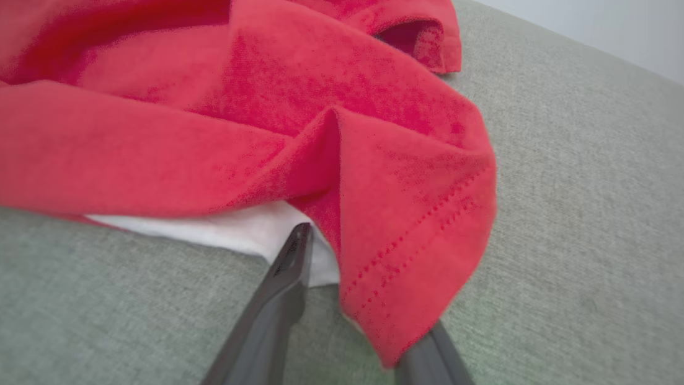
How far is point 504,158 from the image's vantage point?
0.128m

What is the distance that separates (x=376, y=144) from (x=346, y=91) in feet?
0.094

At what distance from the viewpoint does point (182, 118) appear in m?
0.084

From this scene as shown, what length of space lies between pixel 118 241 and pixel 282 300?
57 mm

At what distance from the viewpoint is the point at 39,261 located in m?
0.082

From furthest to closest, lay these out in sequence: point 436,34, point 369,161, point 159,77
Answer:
point 436,34
point 159,77
point 369,161

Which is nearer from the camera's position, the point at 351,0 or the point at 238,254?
the point at 238,254

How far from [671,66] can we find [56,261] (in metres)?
0.712

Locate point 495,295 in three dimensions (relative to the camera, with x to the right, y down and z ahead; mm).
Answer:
(49, 33, 96)

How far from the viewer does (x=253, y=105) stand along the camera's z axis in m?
0.094

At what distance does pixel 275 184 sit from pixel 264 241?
0.018m

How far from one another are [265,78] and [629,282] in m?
0.146

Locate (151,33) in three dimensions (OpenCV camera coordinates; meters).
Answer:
(-0.070, -0.058, 0.109)

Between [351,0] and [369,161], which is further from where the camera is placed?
[351,0]

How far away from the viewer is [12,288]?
0.079 metres

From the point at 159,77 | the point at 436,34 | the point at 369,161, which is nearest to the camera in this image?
the point at 369,161

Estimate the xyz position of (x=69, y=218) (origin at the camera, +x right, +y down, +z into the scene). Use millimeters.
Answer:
(-80, 8, 87)

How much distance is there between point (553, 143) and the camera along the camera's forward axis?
140 mm

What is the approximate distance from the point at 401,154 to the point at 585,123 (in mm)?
144

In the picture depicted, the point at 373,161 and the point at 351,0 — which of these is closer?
the point at 373,161

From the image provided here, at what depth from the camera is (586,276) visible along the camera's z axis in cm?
10.5

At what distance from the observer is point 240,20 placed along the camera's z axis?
9.2 centimetres

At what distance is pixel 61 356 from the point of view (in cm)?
7.4
